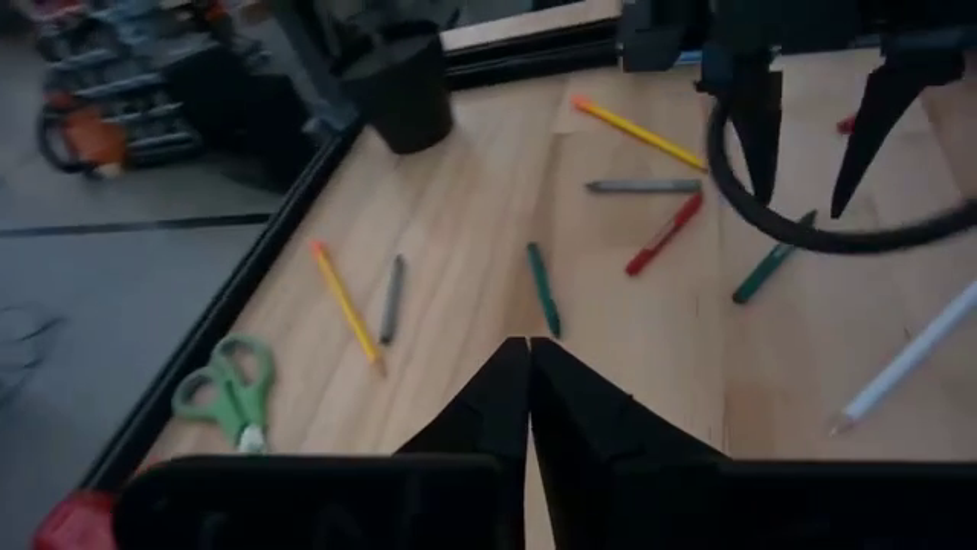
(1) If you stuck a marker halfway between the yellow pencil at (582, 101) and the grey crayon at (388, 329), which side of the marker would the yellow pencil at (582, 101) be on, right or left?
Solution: right
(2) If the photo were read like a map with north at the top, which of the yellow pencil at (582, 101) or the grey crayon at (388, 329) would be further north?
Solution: the yellow pencil
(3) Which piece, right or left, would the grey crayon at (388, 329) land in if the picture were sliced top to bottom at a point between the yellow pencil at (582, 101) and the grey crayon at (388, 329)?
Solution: left
